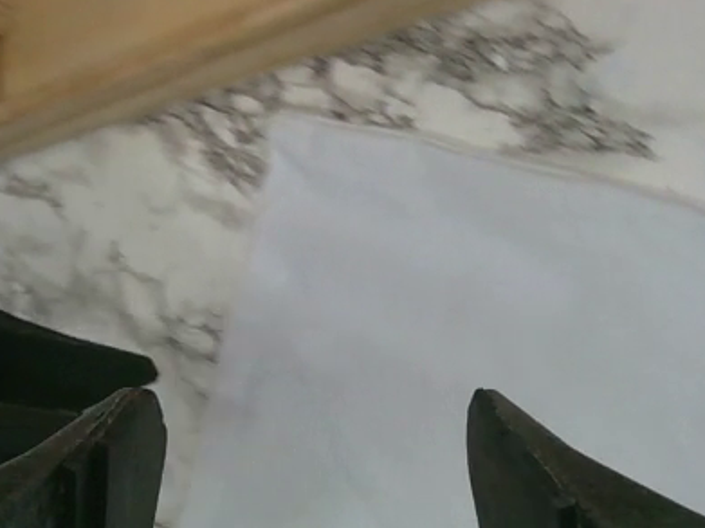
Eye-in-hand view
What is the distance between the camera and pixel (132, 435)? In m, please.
About 0.125 m from the camera.

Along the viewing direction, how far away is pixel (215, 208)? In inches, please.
I'd say 18.9 in.

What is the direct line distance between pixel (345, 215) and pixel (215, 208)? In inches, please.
The distance is about 3.7 in.

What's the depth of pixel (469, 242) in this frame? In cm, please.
Around 39.4 cm.

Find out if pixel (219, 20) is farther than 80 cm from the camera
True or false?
False

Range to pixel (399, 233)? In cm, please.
Looks like 41.4 cm.

